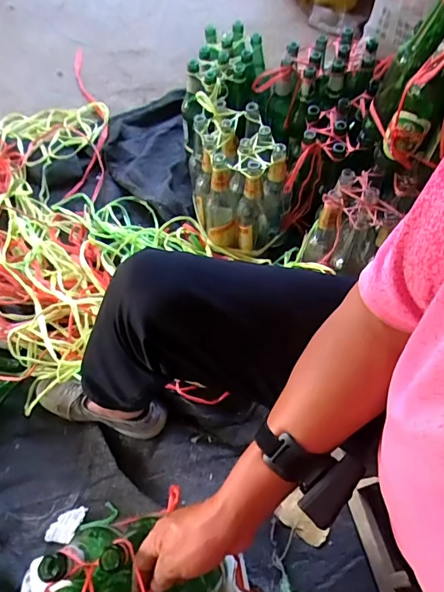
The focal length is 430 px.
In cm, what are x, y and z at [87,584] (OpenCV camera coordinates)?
(-13.8, 29.8, 44.4)

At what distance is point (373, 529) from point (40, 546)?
598 millimetres

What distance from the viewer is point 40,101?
1.433m

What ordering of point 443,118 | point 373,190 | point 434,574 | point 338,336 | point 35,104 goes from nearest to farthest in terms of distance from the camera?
point 434,574 < point 338,336 < point 443,118 < point 373,190 < point 35,104

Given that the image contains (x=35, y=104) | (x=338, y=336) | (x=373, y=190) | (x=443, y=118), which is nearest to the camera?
(x=338, y=336)

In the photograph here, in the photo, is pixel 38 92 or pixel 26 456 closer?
pixel 26 456

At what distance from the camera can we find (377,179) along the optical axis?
83.6cm

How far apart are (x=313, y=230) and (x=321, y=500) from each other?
1.846ft

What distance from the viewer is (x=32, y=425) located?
2.913 ft

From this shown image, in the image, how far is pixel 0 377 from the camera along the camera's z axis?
0.899m

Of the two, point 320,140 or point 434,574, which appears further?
point 320,140

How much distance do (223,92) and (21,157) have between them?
60.3cm

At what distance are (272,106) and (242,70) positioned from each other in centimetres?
11.1

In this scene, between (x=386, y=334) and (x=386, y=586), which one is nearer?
(x=386, y=334)

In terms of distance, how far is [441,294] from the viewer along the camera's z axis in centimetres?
27.6

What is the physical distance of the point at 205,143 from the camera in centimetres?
87.6

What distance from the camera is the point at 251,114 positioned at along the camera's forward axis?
88.1 cm

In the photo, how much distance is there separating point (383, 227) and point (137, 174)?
696 millimetres

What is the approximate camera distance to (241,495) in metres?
0.404

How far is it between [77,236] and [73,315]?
0.268m

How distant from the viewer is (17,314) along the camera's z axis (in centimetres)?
94.1

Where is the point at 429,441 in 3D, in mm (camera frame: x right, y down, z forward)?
(134, 94, 275)

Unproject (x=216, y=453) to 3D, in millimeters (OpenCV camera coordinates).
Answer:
(-10, 310, 847)
